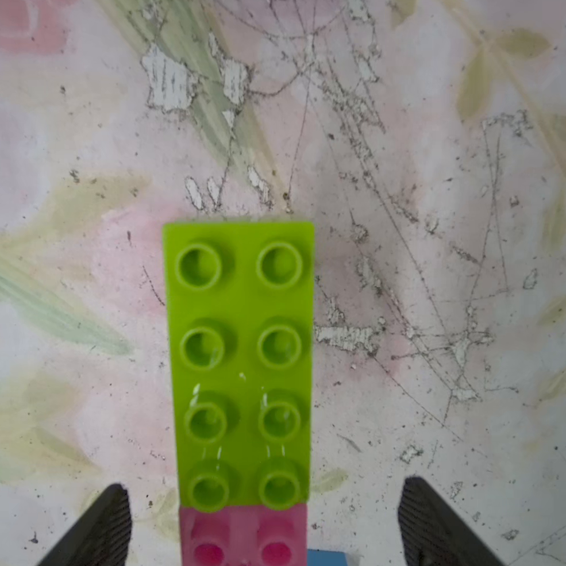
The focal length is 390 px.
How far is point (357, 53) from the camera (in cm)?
17.8
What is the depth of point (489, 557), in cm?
6.9
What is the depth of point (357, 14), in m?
0.175
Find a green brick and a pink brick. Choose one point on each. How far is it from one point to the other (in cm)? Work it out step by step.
Green brick: pixel (238, 266), depth ≈ 8.1 cm
Pink brick: pixel (245, 555), depth ≈ 9.5 cm
Offset across the image ≈ 6.6 cm
Depth offset = 9.5 - 8.1 = 1.4 cm
Distance = √(offset across the image² + depth offset²) = √(6.6² + 1.4²) = 6.7 cm
